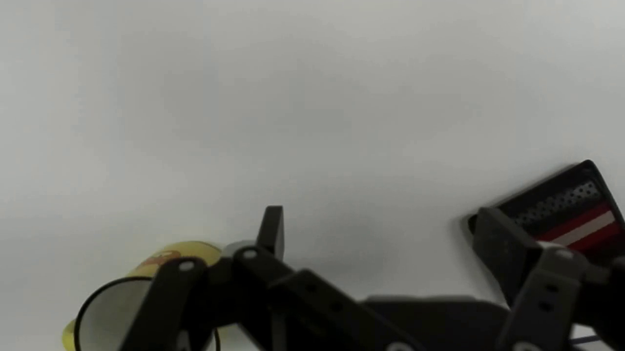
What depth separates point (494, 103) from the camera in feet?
0.94

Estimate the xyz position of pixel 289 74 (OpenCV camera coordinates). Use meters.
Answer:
(-0.020, -0.082, 0.284)

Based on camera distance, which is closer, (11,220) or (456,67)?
(456,67)

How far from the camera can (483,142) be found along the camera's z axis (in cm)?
29.1

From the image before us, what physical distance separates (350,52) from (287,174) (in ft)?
0.36

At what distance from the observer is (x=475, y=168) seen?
295mm

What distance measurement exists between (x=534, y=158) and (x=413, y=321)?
0.26 metres

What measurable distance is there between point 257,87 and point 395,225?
0.16m

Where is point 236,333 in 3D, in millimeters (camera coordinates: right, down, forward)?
(-71, 143, 326)

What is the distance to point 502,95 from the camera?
0.28 meters

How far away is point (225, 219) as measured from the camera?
30.7 cm

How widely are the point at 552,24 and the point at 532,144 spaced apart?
9.2 cm

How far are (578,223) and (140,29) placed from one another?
37.2 centimetres

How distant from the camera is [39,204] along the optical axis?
12.11 inches

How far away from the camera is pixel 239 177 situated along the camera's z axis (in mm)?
300

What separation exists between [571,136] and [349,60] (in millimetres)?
189

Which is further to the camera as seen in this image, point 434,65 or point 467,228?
point 467,228

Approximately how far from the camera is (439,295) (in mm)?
317

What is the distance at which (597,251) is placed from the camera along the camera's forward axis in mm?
278

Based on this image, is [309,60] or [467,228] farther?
[467,228]

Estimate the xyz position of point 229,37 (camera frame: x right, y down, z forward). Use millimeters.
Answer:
(-66, -110, 280)
